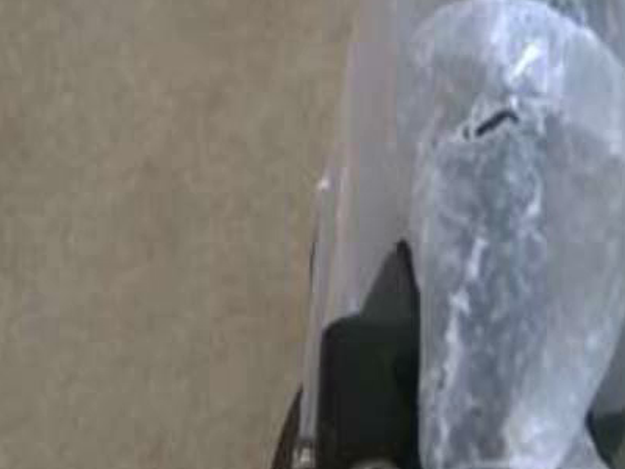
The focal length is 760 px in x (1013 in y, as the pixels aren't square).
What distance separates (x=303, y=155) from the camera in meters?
0.56

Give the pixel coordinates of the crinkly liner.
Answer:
[517, 369]

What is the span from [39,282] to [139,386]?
0.289 ft

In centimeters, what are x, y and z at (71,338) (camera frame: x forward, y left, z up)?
(48.2, 15.1, -5.0)

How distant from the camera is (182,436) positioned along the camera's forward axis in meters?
0.46

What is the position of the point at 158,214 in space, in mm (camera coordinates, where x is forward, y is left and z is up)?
(529, 104, 10)

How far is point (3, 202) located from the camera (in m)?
0.53

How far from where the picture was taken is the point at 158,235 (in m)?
0.52

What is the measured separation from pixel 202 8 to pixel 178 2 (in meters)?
0.02

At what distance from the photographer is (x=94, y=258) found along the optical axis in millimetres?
510

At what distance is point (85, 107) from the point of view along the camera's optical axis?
56.6 cm

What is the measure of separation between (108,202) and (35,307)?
75 mm

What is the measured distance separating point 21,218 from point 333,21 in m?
0.27

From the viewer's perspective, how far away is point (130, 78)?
58.2 cm

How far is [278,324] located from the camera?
500mm
